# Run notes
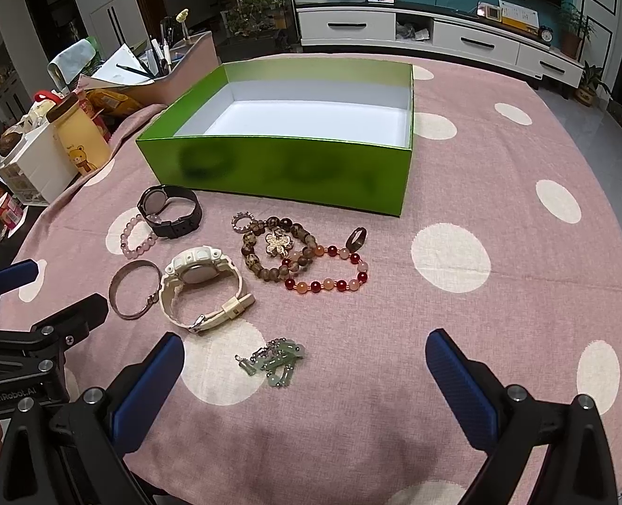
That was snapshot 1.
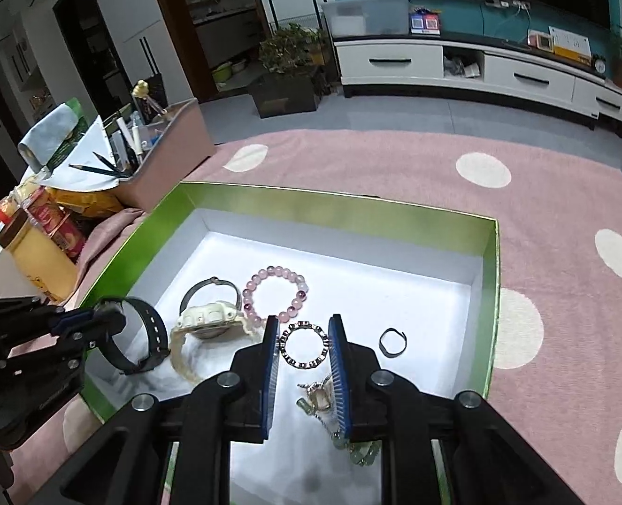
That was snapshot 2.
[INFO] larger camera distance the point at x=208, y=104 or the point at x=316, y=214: the point at x=208, y=104
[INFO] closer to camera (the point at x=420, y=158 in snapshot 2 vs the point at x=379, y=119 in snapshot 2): the point at x=420, y=158 in snapshot 2
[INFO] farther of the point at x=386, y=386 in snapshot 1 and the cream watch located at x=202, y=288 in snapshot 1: the cream watch located at x=202, y=288 in snapshot 1
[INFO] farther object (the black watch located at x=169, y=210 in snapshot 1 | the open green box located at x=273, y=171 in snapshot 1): the black watch
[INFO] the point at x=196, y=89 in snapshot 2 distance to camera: 2173 millimeters
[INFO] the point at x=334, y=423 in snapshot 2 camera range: 162 millimeters
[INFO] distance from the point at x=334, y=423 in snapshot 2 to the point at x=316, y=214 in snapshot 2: 149 millimeters
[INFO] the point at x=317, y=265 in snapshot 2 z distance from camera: 249 millimeters
